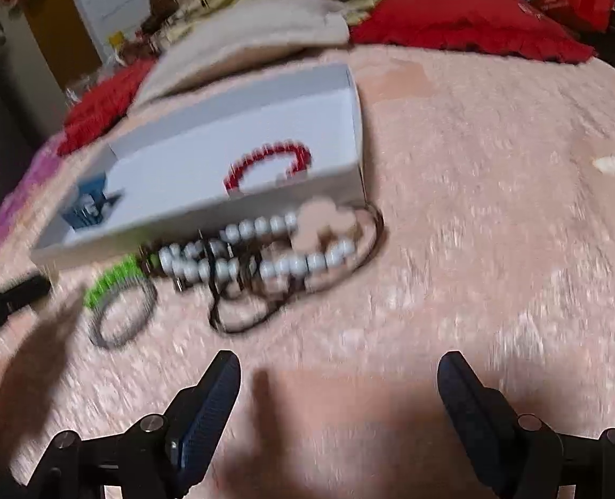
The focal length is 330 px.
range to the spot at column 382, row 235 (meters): 0.173
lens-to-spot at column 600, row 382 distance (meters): 0.088
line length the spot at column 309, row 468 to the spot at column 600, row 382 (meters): 0.128
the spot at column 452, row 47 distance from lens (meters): 0.359
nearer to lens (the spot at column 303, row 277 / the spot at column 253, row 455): spot at column 253, row 455
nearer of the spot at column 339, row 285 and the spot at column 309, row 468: spot at column 309, row 468
